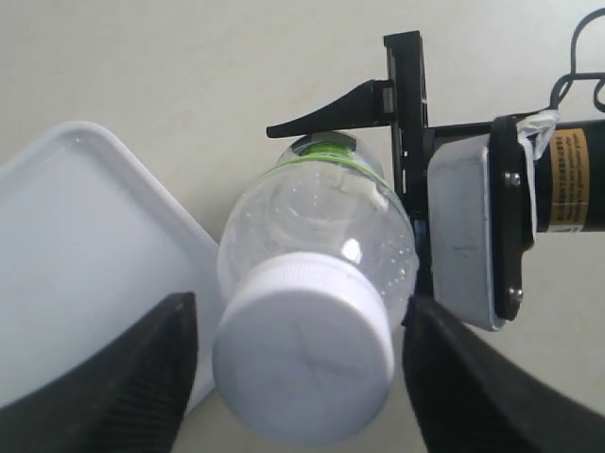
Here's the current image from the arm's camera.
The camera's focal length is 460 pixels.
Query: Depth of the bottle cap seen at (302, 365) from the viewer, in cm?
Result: about 9.2 cm
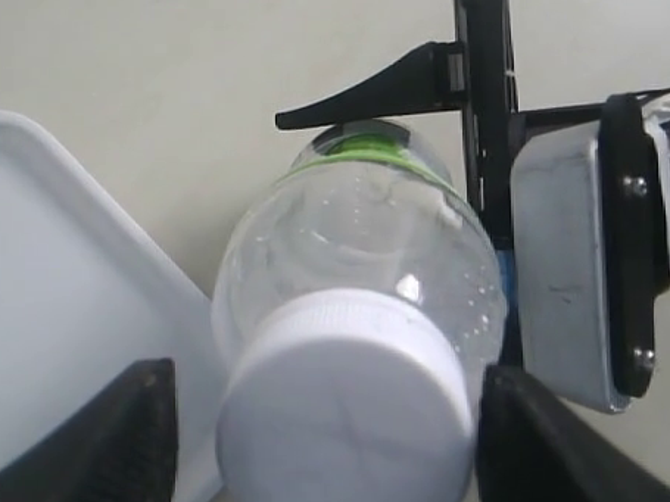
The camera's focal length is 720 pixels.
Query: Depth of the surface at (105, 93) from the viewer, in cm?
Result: about 33.1 cm
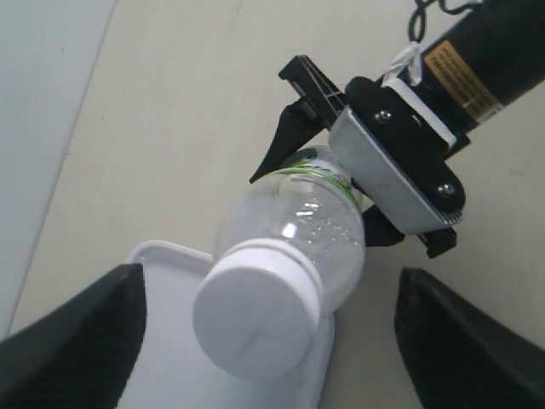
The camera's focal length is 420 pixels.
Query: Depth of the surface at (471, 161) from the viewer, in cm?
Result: about 33.2 cm
